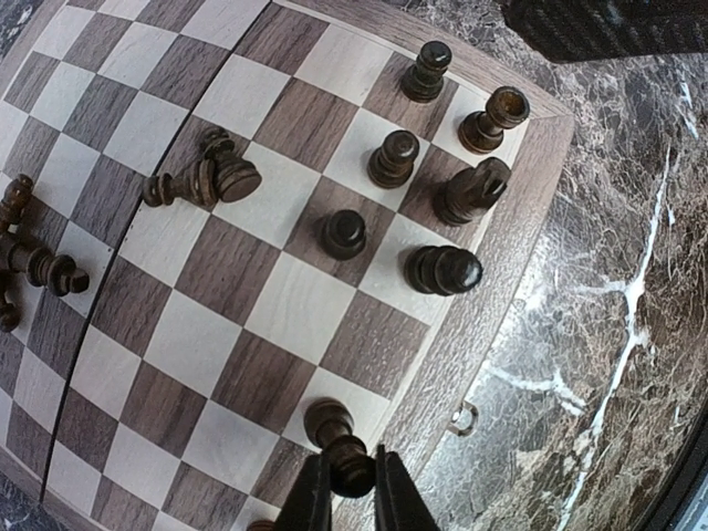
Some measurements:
**how far do I still have to push forward to be even with the tiny dark brown chessman @ x=480, y=132
(in meters) Tell me briefly.**
About 0.071m, forward only.

**Up or down from the gripper's aim in the wrist cam: how far to the tiny dark brown chessman @ x=480, y=132, in meters? Tell me briefly.**
Estimate: 0.080m up.

**Find the distance between the small pawn @ x=389, y=168 and the camera. (in meters) Tell me briefly.**
Approximately 0.120m.

**Tell me which way, left or right, the TCP should go for the small pawn @ x=389, y=168. Tell me briefly.**
right

**Should the hand be moved left or right to match up with the tiny dark brown chessman @ x=480, y=132? Tell me briefly.**
For the tiny dark brown chessman @ x=480, y=132, it's right.

